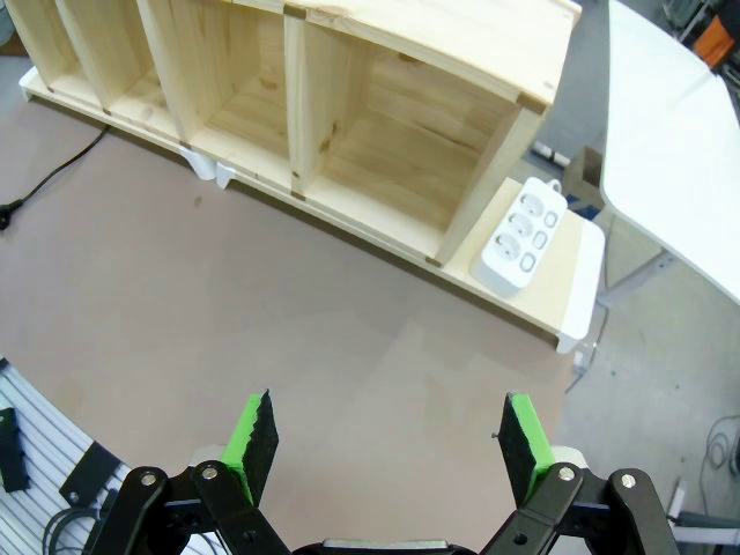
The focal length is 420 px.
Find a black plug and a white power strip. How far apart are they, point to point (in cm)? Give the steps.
Black plug: at (14, 207), depth ~ 51.6 cm
White power strip: at (510, 259), depth ~ 49.4 cm
Gap in the image plane ~ 78.7 cm
Depth gap = 51.6 - 49.4 = 2.2 cm
Straight-line distance = sqrt(gap in the image plane**2 + depth gap**2) = sqrt(78.7**2 + 2.2**2) = 78.7 cm
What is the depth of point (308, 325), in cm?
52.6
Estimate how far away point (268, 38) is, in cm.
53.0
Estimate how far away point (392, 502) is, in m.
0.46
